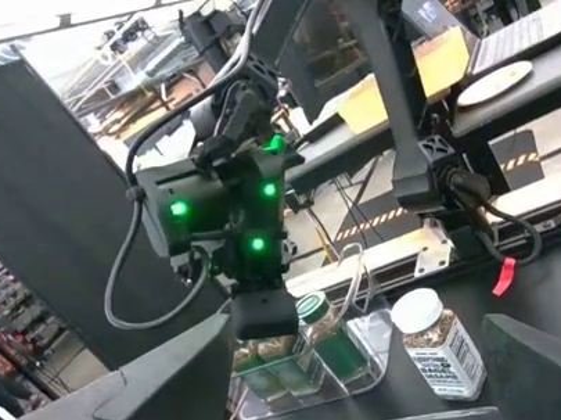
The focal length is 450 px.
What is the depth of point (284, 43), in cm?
41.6
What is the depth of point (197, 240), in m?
0.411
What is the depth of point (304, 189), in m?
1.072
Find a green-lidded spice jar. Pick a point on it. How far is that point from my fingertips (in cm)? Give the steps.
Where the fingertips would meet: at (360, 332), depth ≈ 11.0 cm
Green-lidded spice jar: at (328, 333), depth ≈ 49.8 cm
Forward = object depth - fingertip depth = 49.8 - 11.0 = 38.8 cm
Right of the fingertips ≈ 0.1 cm
Down from the fingertips ≈ 6.9 cm
Straight-line distance = √(forward² + right² + down²) = √(38.8² + 0.1² + 6.9²) = 39.4 cm
